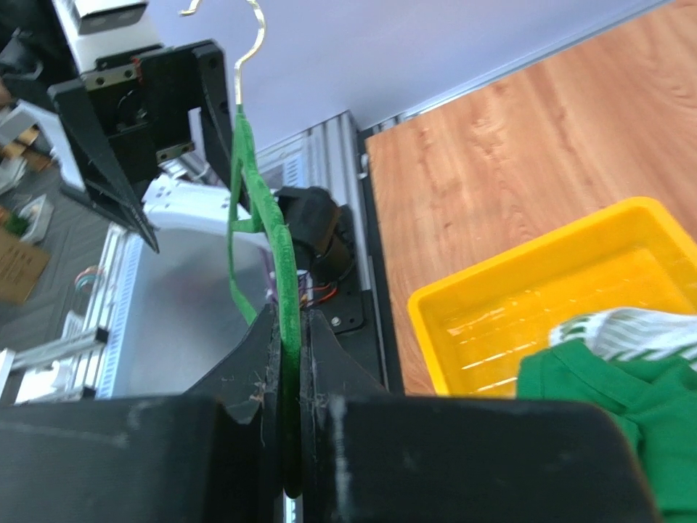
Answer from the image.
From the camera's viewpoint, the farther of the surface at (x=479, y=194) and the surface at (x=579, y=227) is the surface at (x=479, y=194).
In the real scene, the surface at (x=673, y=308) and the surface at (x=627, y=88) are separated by 29.0 cm, point to point.
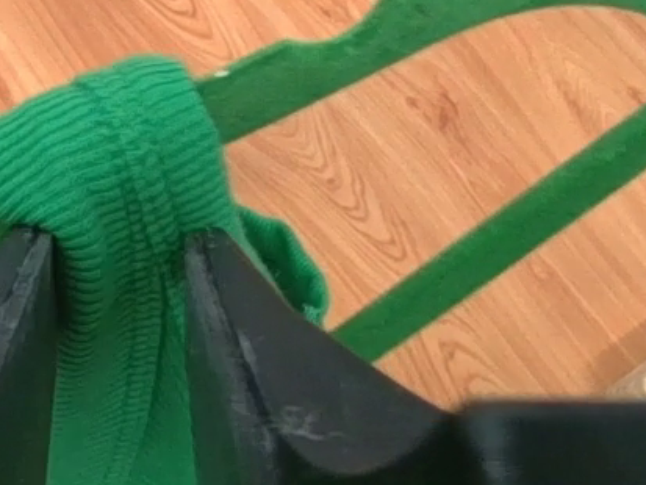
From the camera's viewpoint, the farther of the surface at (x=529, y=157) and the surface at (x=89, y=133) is the surface at (x=529, y=157).
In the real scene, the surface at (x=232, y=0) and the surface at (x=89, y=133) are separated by 49.4 cm, point to point.
